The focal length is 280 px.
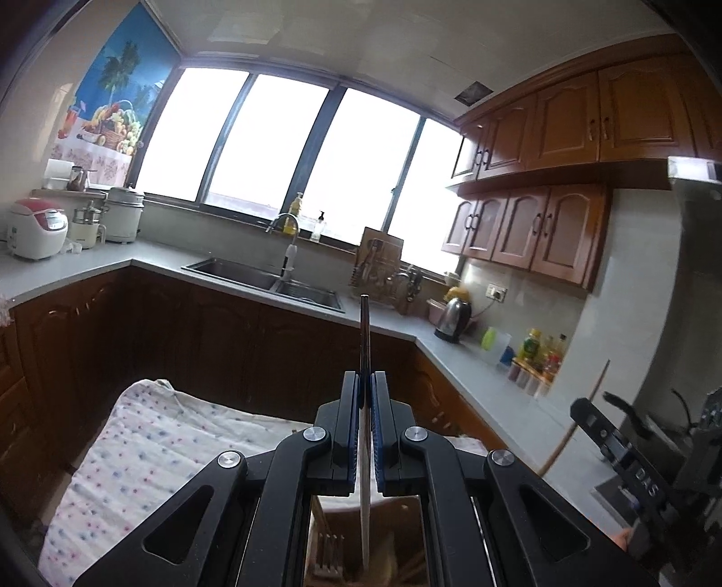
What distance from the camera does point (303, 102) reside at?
1532mm

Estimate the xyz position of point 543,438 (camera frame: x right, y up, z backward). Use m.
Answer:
(0.499, -0.362, -0.603)

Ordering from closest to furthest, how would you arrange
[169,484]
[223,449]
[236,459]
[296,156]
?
[236,459], [169,484], [223,449], [296,156]

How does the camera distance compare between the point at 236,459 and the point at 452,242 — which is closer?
the point at 236,459

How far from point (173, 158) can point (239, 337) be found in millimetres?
1488

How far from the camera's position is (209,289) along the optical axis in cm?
104.6

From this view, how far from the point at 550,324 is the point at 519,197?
647 millimetres

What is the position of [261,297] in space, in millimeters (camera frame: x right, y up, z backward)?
(-434, 50, -1105)

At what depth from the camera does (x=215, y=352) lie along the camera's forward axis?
1126 millimetres

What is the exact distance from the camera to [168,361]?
1.078 m

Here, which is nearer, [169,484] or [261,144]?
[169,484]

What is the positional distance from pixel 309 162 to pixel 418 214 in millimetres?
854

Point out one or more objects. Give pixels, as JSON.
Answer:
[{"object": "wooden holder", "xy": [361, 542]}, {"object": "fork", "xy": [326, 548]}, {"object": "dotted cloth", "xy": [144, 451]}, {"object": "chopstick", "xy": [560, 447]}, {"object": "thin metal utensil", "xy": [364, 329]}]

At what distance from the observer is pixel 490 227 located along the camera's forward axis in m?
1.374

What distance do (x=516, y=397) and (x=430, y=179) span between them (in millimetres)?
1620

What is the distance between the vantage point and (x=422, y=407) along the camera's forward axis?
1084 mm

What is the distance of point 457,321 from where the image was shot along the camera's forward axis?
4.497ft

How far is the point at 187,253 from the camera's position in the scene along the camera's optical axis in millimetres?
1391
